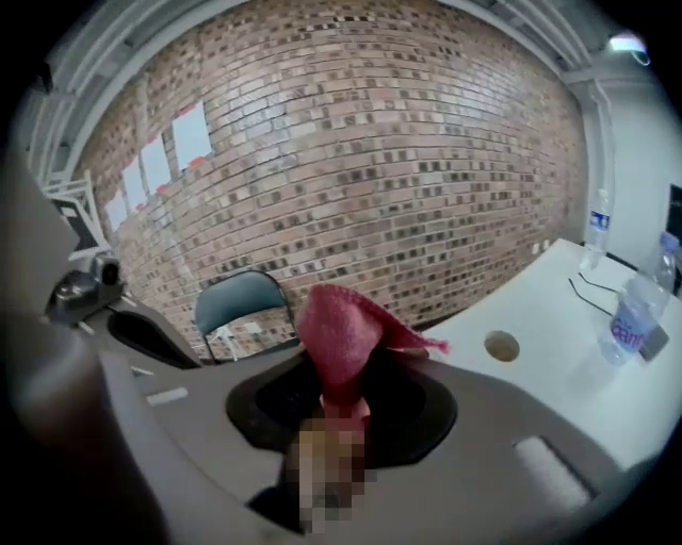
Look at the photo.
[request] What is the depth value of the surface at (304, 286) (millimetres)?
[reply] About 863 millimetres.
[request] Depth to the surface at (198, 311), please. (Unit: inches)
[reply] About 23 inches.
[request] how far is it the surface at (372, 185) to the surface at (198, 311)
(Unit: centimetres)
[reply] About 100 centimetres.
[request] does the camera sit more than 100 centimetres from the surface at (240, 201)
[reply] No.
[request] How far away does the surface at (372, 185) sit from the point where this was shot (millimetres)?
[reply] About 673 millimetres.
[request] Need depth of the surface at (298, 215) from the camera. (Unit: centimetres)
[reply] About 70 centimetres.
